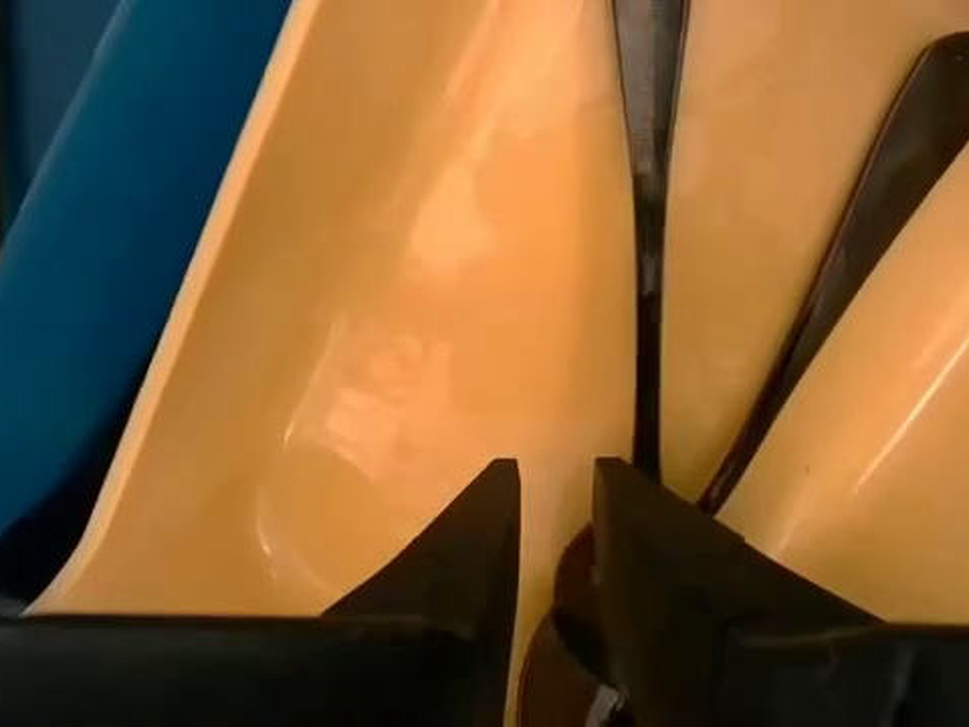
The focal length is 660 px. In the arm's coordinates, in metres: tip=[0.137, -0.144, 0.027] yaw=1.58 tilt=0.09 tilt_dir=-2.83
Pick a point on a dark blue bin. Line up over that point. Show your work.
Dark blue bin: pixel (105, 241)
Spot straight below the gripper: (545, 433)
Offset right in the image ≈ -0.063 m
Offset up in the image ≈ 0.042 m
Image right, in the arm's axes = (cos(yaw), sin(yaw)) = (cos(1.58), sin(1.58)) = (-0.009, 1.000)
Image up, in the arm's axes = (-sin(yaw), cos(yaw)) = (-1.000, -0.009)
Move = offset right × image right + offset up × image up = -0.063 × (-0.009, 1.000) + 0.042 × (-1.000, -0.009) = (-0.041, -0.063) m
Target = tip + move = (0.137, -0.144) + (-0.041, -0.063) = (0.096, -0.207) m
Length of the move = √((-0.041)² + (-0.063)²) = 0.075 m
Lined up to begin with (within 0.02 m)? 0.075 ≥ 0.02, so no
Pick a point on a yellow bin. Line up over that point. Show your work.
Yellow bin: pixel (426, 241)
Spot straight below the gripper: (545, 433)
Offset right in the image ≈ -0.025 m
Offset up in the image ≈ 0.038 m
Image right, in the arm's axes = (cos(yaw), sin(yaw)) = (cos(1.58), sin(1.58)) = (-0.009, 1.000)
Image up, in the arm's axes = (-sin(yaw), cos(yaw)) = (-1.000, -0.009)
Move = offset right × image right + offset up × image up = -0.025 × (-0.009, 1.000) + 0.038 × (-1.000, -0.009) = (-0.038, -0.025) m
Target = tip + move = (0.137, -0.144) + (-0.038, -0.025) = (0.099, -0.169) m
Length of the move = √((-0.038)² + (-0.025)²) = 0.045 m
Lined up to begin with (within 0.02 m)? 0.045 ≥ 0.02, so no
